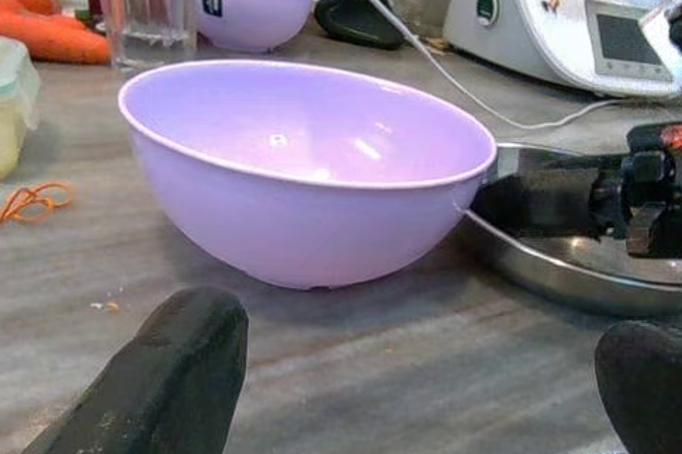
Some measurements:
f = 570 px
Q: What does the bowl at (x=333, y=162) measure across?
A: 122 mm.
